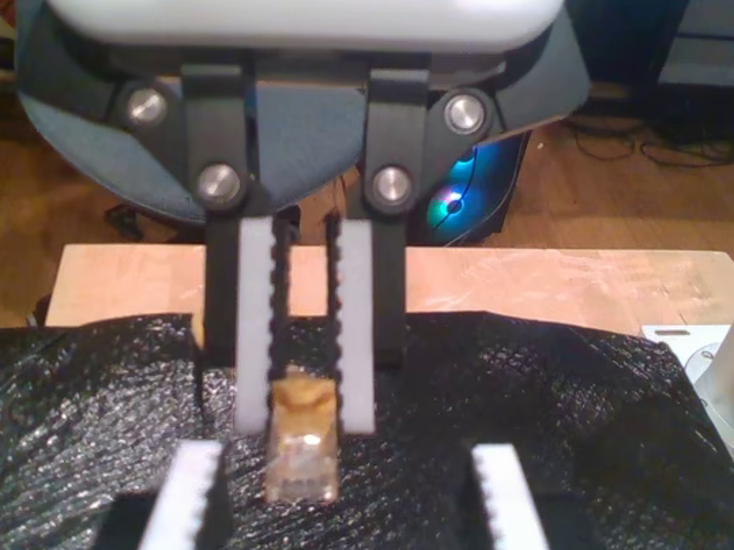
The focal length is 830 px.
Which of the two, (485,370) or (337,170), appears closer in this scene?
(485,370)

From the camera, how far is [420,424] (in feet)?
1.678

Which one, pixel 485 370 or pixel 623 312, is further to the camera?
pixel 623 312

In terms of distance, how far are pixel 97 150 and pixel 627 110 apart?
2.031 metres

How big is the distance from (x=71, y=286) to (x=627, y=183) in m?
2.113

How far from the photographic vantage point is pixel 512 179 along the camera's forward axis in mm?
2014

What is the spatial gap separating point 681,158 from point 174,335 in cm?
244.6

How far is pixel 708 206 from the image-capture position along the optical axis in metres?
2.471

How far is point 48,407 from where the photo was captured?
0.482 metres

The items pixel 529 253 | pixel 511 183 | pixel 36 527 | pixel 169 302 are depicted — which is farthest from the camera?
pixel 511 183

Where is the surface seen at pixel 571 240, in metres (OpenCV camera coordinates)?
(0.554, -0.094, 2.259)

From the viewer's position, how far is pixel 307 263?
0.750 m

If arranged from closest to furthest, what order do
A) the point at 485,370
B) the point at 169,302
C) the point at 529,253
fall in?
1. the point at 485,370
2. the point at 169,302
3. the point at 529,253

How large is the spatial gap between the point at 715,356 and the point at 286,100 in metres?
1.088

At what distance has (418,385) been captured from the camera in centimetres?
53.6

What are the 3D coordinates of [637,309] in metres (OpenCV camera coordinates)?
(0.248, 0.032, 0.765)

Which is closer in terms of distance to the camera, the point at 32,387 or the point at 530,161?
the point at 32,387

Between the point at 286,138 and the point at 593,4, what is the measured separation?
1531 mm

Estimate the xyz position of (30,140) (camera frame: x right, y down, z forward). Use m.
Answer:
(-0.903, -0.360, 2.243)

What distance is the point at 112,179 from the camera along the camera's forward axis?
1.288 metres

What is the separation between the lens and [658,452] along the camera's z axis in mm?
518

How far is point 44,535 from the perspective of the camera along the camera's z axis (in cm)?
42.4

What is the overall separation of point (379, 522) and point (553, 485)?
108 millimetres
